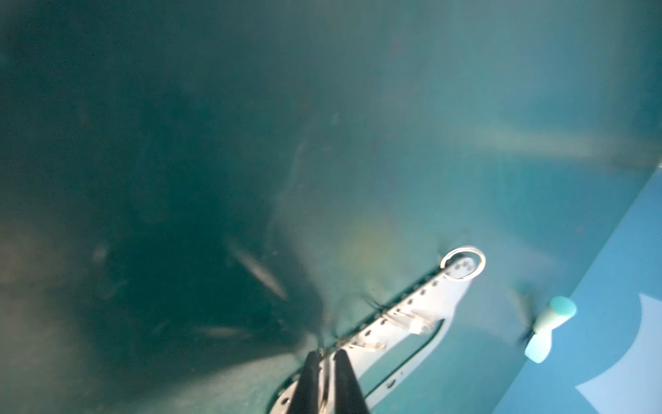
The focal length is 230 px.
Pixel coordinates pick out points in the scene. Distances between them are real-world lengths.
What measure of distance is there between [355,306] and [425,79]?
0.088 metres

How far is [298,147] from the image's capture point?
66mm

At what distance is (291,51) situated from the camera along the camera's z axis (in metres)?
0.056

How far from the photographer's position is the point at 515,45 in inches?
3.87

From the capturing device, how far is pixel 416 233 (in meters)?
0.111

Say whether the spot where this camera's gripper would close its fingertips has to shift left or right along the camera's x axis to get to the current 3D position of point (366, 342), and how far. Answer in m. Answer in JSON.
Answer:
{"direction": "right", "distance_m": 0.022}

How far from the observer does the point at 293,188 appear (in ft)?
0.229

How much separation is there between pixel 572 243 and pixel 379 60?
38.8 cm

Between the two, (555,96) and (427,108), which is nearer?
(427,108)

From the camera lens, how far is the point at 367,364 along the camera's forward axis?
0.130 m

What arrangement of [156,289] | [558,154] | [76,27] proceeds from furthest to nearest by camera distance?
1. [558,154]
2. [156,289]
3. [76,27]

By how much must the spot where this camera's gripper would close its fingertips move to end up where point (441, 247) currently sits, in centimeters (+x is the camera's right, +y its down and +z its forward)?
(6.5, -4.2, 3.4)

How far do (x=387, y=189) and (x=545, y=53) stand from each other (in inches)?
4.19

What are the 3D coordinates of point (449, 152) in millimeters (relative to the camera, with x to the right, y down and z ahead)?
(54, -32, 102)

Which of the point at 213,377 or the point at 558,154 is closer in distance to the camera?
the point at 213,377

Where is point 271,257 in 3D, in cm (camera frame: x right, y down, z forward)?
(-1.8, 0.9, 7.5)

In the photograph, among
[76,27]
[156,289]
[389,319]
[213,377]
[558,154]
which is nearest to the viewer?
[76,27]

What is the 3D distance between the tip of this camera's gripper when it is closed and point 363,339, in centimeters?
3.2

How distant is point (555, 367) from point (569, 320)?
9.6cm

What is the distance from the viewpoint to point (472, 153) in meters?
0.111

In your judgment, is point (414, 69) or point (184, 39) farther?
point (414, 69)

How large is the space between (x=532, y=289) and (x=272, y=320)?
33.1cm

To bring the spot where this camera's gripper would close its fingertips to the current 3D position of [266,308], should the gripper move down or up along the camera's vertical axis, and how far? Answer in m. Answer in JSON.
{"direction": "up", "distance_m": 0.025}

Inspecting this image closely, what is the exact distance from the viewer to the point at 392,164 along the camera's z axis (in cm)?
8.7

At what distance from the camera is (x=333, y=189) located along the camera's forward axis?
77 mm

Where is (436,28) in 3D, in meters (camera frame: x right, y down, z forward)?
(0.036, -0.061, 0.075)

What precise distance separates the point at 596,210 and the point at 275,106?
1.436ft
